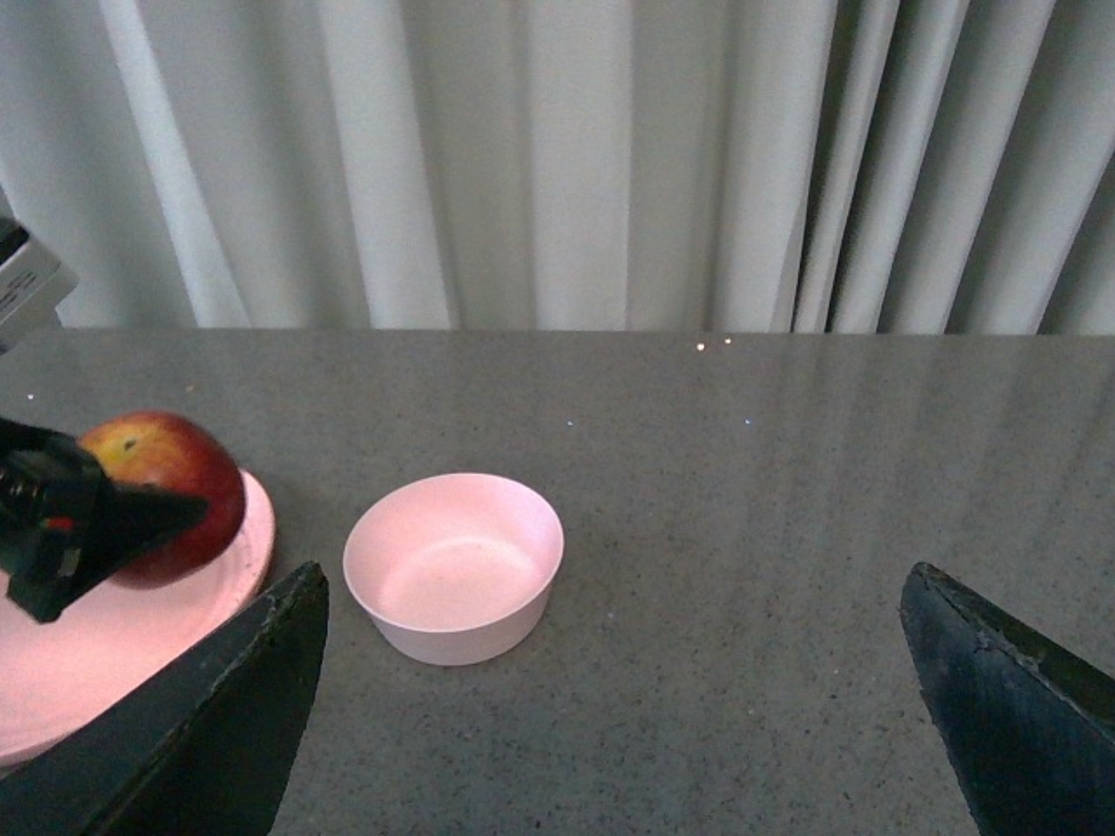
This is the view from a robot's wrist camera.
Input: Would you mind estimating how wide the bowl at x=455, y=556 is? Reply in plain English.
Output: The breadth of the bowl at x=455, y=556 is about 11.8 cm.
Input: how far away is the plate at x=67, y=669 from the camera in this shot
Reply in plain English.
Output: In camera coordinates, the plate at x=67, y=669 has a depth of 36.5 cm.
